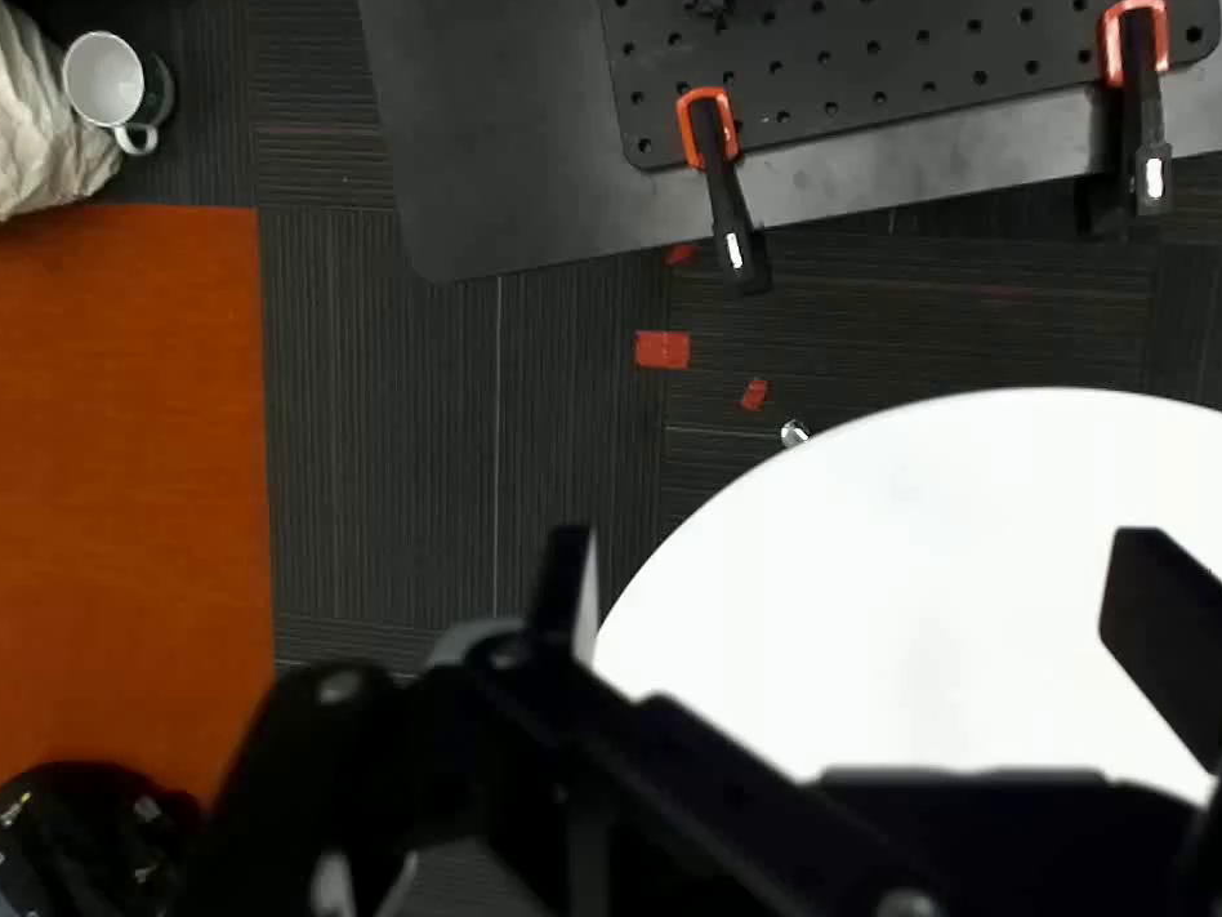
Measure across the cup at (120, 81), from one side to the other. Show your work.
Physical size ≈ 11.5 cm
Edges: (97, 125), (137, 50)
Size in pixels = √((137 − 97)² + (125 − 50)²) = 85 px
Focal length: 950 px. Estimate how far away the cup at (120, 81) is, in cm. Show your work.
Distance from the camera = focal length × physical size / size in pixels = 950 × 11.5 / 85 = 128.5 cm
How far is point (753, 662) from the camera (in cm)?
58.0
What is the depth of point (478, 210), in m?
0.552
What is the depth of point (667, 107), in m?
0.517
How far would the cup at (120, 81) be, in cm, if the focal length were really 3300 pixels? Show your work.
Distance from the camera = focal length × physical size / size in pixels = 3300 × 11.5 / 85 = 446.5 cm
